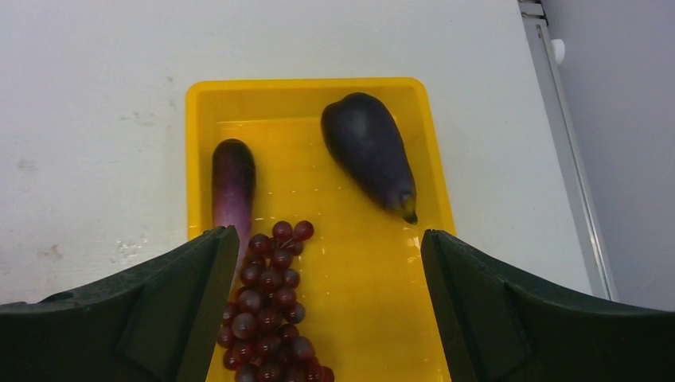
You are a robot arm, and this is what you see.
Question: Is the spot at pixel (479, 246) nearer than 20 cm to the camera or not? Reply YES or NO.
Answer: NO

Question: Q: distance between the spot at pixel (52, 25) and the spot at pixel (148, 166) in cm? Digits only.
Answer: 20.7

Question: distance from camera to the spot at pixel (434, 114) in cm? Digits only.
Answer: 43.8

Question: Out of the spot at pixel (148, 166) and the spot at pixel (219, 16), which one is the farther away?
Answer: spot at pixel (219, 16)

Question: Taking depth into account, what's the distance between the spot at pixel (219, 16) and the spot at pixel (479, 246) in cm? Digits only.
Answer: 42.3

